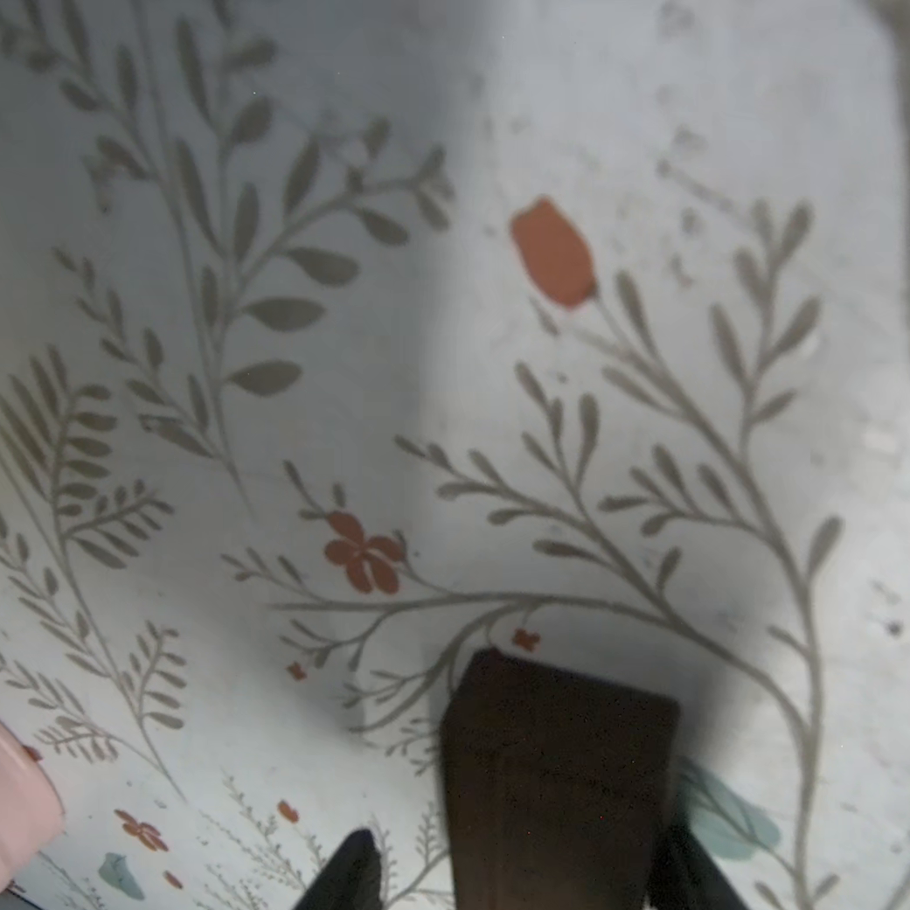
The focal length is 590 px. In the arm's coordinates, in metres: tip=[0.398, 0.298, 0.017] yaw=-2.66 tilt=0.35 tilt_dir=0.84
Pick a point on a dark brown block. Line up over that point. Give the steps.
Dark brown block: at (560, 819)
Spot straight below the gripper: (538, 849)
Error right in the picture: about 0.006 m
Error up in the picture: about 0.024 m
Picture right, in the arm's axes = (cos(yaw), sin(yaw)) = (cos(-2.66), sin(-2.66)) = (-0.886, -0.463)
Picture up, in the arm's axes = (-sin(yaw), cos(yaw)) = (0.463, -0.886)
Move = error right * picture right + error up * picture up = 0.006 * (-0.886, -0.463) + 0.024 * (0.463, -0.886) = (0.006, -0.024) m
New position = tip + move = (0.398, 0.298) + (0.006, -0.024) = (0.404, 0.274) m
Distance to move = sqrt(0.006^2 + (-0.024)^2) = 0.025 m
Lined up already (within 0.02 m)? 0.025 >= 0.02, so no
